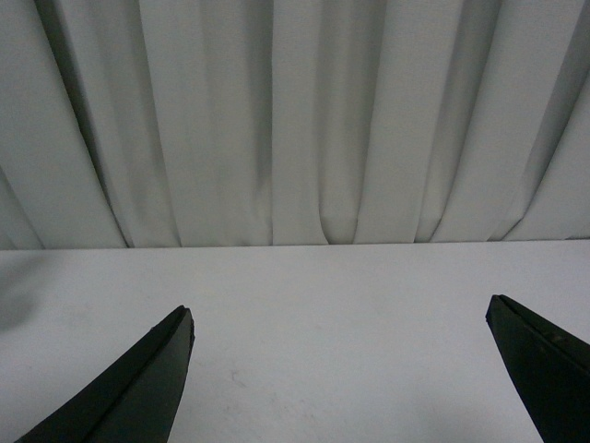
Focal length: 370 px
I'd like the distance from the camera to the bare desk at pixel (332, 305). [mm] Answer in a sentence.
The camera is separated from the bare desk at pixel (332, 305) by 472 mm.
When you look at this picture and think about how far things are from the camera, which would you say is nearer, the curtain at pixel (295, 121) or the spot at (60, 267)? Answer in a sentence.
In this photo, of the curtain at pixel (295, 121) and the spot at (60, 267), the one closer to the camera is the curtain at pixel (295, 121).
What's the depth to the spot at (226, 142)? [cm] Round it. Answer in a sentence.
The distance from the camera to the spot at (226, 142) is 46 cm.
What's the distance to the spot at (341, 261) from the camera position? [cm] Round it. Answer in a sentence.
Along the camera's viewing axis, the spot at (341, 261) is 55 cm out.
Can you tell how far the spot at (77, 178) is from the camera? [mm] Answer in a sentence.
The spot at (77, 178) appears at a camera distance of 500 mm.
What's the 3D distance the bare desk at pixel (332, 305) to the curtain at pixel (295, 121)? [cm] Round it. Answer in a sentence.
The distance of the bare desk at pixel (332, 305) from the curtain at pixel (295, 121) is about 23 cm.
